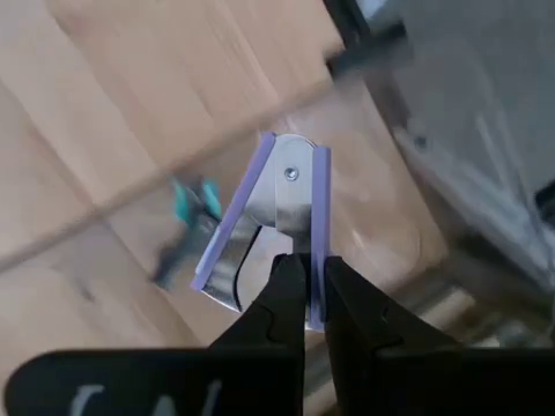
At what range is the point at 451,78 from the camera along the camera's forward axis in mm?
276

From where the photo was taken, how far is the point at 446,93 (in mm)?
276

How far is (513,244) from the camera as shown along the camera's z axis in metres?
0.213

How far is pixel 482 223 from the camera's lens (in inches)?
9.08

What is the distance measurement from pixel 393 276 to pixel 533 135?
6.34 inches

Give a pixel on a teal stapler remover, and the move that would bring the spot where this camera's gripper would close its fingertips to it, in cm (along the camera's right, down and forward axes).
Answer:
(185, 231), offset (-7.2, -0.4, 14.0)

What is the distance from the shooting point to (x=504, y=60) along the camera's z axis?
0.284 m

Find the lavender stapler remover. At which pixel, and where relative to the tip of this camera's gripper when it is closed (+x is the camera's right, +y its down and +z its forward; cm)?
(285, 202), offset (-0.9, -2.2, 0.3)

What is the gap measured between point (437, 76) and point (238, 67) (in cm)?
14.5

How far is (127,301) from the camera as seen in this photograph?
254 millimetres

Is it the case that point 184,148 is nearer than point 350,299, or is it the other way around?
point 350,299

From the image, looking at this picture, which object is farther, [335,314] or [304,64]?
[304,64]

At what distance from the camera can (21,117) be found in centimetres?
22.7

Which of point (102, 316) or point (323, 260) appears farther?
point (102, 316)

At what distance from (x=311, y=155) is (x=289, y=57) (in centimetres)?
16.7

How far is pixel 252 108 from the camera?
0.827 feet

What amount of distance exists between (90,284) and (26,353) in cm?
6.4

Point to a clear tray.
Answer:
(451,150)

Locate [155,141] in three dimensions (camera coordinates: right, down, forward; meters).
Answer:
(-0.079, -0.043, 0.244)

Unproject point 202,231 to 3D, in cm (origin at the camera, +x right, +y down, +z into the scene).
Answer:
(-4.7, 1.5, 23.5)
